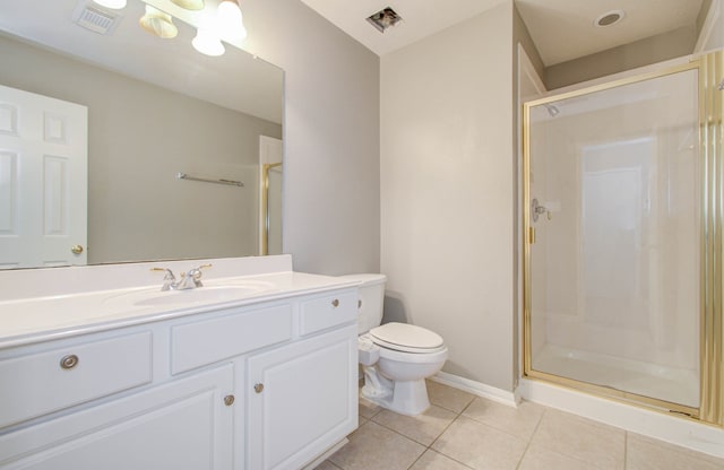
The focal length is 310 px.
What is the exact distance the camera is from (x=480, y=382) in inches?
76.4

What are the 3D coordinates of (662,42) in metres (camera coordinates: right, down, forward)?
(2.14, -1.37, 2.17)

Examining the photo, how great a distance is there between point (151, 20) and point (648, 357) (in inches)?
129

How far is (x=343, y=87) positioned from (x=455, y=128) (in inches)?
31.9

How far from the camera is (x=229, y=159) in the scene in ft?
4.99

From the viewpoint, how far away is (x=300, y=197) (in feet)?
5.90

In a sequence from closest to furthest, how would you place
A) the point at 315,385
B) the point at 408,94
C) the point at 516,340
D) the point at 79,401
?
the point at 79,401, the point at 315,385, the point at 516,340, the point at 408,94

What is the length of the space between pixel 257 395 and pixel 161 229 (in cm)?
79

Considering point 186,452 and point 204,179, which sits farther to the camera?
point 204,179

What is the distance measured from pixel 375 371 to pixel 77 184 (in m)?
1.71

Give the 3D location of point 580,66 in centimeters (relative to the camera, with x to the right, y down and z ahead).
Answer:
(181, -140, 252)

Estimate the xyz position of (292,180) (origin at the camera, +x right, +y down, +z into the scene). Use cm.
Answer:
(-40, -32, 176)

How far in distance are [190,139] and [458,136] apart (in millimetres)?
1581

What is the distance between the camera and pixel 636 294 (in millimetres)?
2121

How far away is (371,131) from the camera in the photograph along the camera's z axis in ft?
7.68

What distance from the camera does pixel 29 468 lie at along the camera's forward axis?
624 mm

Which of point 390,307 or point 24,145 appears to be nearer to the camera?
point 24,145

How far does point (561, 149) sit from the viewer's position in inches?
90.4

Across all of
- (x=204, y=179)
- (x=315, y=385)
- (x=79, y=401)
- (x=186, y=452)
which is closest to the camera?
(x=79, y=401)

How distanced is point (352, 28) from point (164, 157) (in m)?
1.53

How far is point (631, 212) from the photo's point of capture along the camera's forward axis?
2.11 metres

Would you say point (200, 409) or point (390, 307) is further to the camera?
point (390, 307)

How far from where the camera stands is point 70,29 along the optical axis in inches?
42.8
